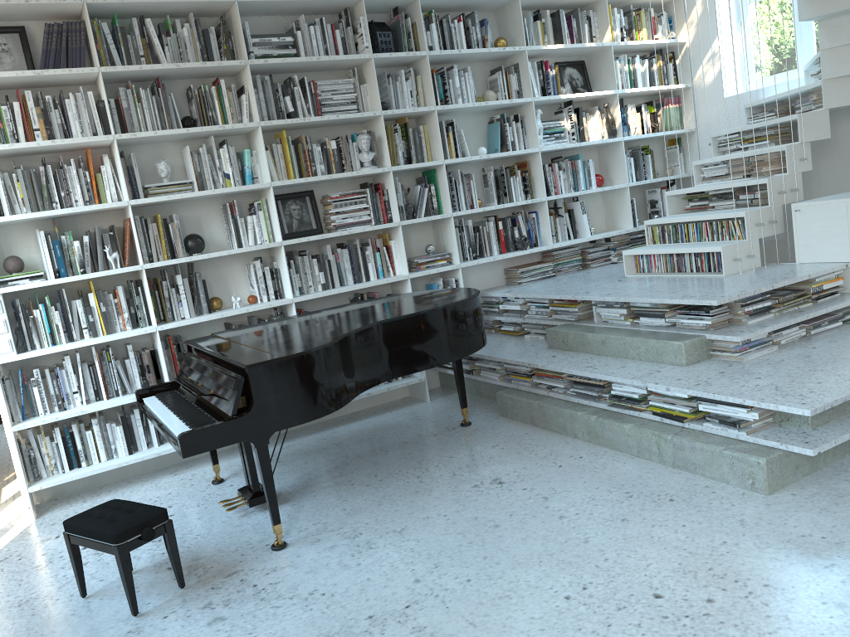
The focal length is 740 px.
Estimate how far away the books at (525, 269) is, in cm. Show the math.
Edge pixels: (504, 271), (553, 267)
True size: about 38.9 cm
Size in pixels = sqrt((553 - 504)^2 + (271 - 267)^2) = 49 px
Depth = focal length * true size / size in pixels = 740 * 38.9 / 49 = 587.5 cm
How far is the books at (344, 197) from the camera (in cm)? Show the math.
Edge pixels: (321, 198), (367, 193)
True size: about 31.5 cm
Size in pixels = sqrt((367 - 321)^2 + (198 - 193)^2) = 46 px
Depth = focal length * true size / size in pixels = 740 * 31.5 / 46 = 506.7 cm
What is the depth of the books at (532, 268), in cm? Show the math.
Edge pixels: (504, 270), (553, 265)
True size: about 39.3 cm
Size in pixels = sqrt((553 - 504)^2 + (270 - 265)^2) = 49 px
Depth = focal length * true size / size in pixels = 740 * 39.3 / 49 = 593.5 cm
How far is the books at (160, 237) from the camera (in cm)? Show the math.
Edge pixels: (156, 214), (164, 260)
True size: about 27.8 cm
Size in pixels = sqrt((164 - 156)^2 + (260 - 214)^2) = 47 px
Depth = focal length * true size / size in pixels = 740 * 27.8 / 47 = 437.7 cm
